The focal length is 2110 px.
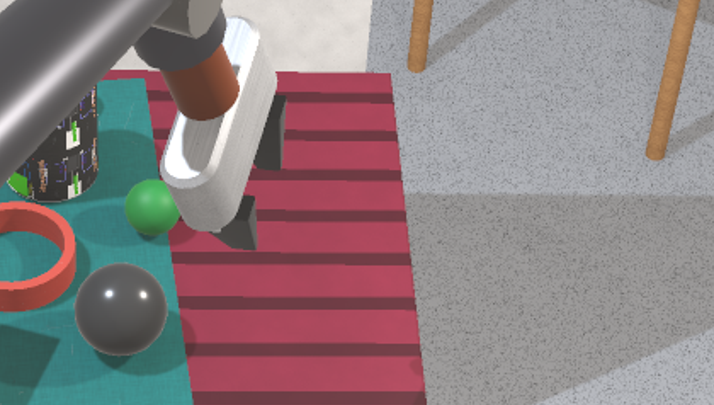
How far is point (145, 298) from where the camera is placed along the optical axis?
58.49 inches

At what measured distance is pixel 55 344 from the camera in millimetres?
1527

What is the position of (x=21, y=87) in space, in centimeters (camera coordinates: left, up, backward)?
(14.2, 4.9, -89.0)

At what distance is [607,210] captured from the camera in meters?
2.96

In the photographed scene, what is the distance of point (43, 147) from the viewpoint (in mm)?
1583

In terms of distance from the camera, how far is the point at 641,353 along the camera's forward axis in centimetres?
277.5

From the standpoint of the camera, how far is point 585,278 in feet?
9.40

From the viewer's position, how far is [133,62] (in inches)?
81.58

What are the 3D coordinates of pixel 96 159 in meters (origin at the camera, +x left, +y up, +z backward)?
(0.203, 0.034, -1.632)

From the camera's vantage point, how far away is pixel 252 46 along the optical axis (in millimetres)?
1287

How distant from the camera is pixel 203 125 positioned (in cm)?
125.9
